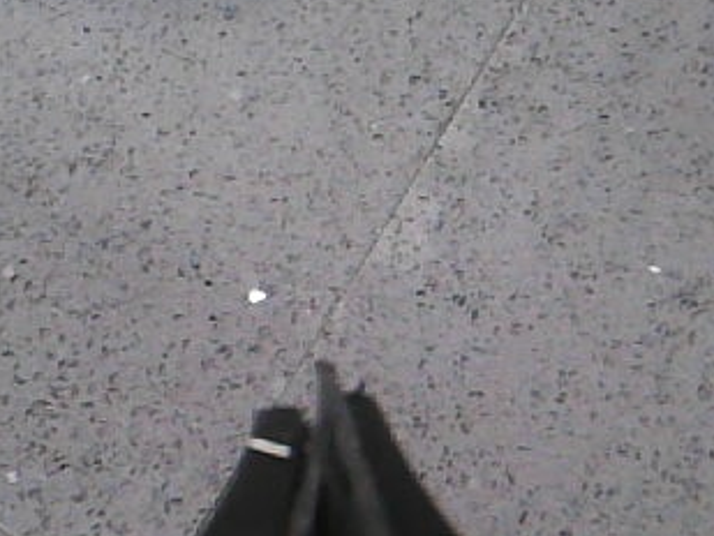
### What depth would a depth sensor at the camera report for the spot at (227, 144), in inches? Round it.
13

### What's the z-distance of the spot at (456, 292) from the camera, in inches? Round it.
13

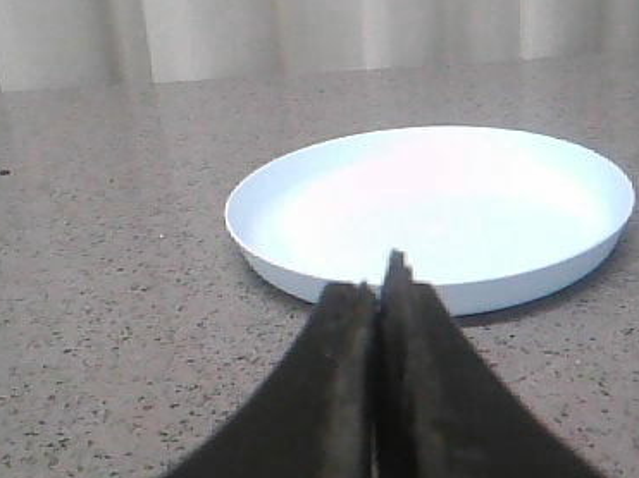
### What depth would a depth sensor at the camera report for the spot at (572, 355), in inches? Round it.
11

### What's the z-distance of the spot at (93, 339) from the camera, in inches? Round it.
13

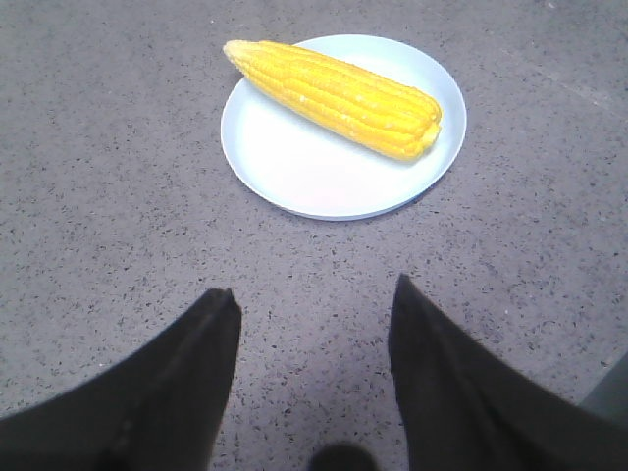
### What depth would a depth sensor at the camera report for the spot at (343, 90), in inches? Round it.
13

### What's the z-distance of the spot at (322, 380) from the camera, in inches? Round it.
11

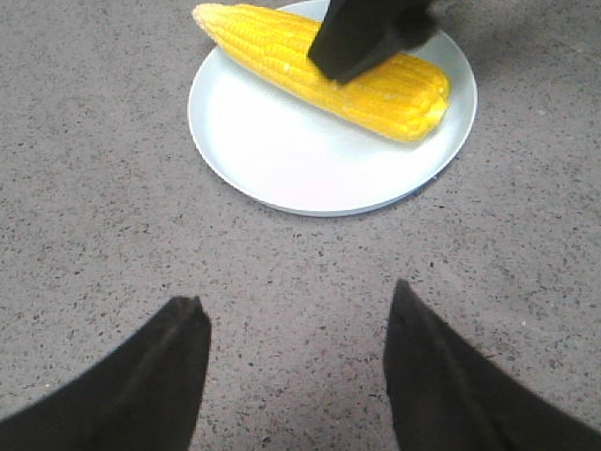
### What depth would a depth sensor at the camera report for the spot at (24, 287), in inches? Round it.
13

### What's the z-distance of the spot at (449, 293) from the camera, in inches? Round it.
12

